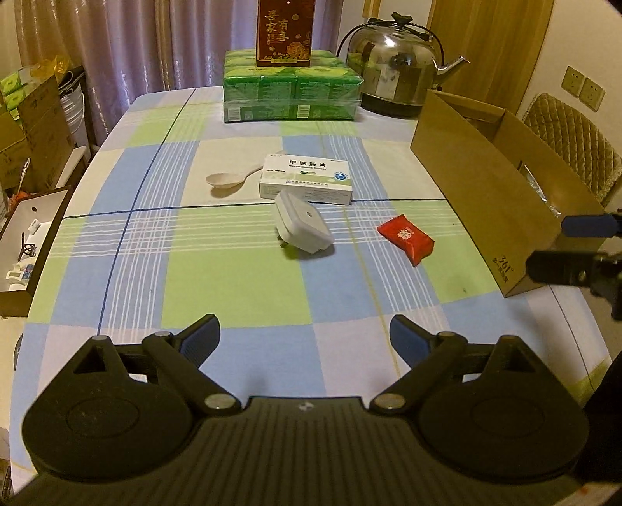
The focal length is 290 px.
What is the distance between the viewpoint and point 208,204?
353mm

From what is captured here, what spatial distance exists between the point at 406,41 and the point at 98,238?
0.644m

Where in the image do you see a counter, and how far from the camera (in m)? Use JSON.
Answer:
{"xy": [241, 272], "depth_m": 0.304}

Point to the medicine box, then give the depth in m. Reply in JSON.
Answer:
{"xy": [306, 183], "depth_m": 0.360}

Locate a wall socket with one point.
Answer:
[586,89]

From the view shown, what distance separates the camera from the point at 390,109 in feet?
1.803

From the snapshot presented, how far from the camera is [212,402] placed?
0.206 feet

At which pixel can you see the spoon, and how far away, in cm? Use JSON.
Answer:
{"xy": [229, 179], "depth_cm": 36.8}

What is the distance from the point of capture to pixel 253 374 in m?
0.238

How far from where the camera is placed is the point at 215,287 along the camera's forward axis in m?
0.289

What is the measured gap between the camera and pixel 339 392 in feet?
0.794

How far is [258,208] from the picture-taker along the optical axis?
1.185ft

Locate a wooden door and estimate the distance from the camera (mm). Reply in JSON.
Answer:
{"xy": [490, 51], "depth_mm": 552}

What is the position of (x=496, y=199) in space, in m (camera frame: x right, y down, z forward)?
(0.228, -0.080, 0.312)

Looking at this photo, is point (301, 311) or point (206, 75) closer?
point (301, 311)

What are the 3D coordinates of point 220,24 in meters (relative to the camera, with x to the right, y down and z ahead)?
(-0.405, -1.014, 0.880)

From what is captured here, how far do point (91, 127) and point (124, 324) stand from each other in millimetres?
1361

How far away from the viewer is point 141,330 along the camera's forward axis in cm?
25.2

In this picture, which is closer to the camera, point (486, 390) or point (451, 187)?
point (486, 390)

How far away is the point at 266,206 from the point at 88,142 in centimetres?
133.9

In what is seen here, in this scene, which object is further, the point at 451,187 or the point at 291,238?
the point at 451,187

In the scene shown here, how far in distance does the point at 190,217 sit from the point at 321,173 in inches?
7.06
